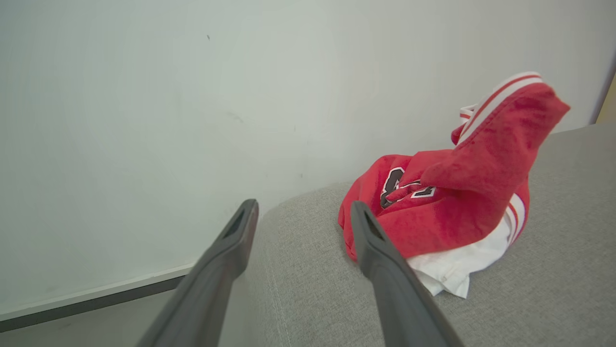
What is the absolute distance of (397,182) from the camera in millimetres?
252

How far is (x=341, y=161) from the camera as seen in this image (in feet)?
2.125

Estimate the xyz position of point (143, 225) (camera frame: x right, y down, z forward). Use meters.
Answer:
(-0.393, 0.080, 0.562)

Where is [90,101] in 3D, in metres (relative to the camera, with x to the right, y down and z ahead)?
(-0.408, -0.172, 0.427)

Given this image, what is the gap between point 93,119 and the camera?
44.1 cm

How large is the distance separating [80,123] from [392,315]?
617 millimetres

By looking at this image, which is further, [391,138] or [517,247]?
[391,138]

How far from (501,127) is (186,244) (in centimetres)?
67.3

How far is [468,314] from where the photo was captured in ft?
0.555

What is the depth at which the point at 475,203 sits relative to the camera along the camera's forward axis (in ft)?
0.559

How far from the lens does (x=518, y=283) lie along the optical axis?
0.588 ft

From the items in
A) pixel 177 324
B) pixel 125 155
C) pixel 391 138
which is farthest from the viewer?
pixel 391 138

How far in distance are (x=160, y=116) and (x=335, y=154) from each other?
41.3cm

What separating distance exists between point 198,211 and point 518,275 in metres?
0.602

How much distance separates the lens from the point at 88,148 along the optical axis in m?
0.459

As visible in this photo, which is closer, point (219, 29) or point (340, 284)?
point (340, 284)

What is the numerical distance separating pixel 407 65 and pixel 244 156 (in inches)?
18.24

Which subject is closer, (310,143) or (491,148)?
(491,148)

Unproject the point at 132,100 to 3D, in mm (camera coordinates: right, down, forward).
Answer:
(-339, -180, 448)

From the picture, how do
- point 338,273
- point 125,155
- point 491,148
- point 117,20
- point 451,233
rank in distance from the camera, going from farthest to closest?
point 125,155
point 117,20
point 338,273
point 451,233
point 491,148

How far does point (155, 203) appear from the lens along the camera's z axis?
547 mm

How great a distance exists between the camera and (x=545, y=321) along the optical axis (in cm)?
15.3

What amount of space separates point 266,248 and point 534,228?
29.5cm
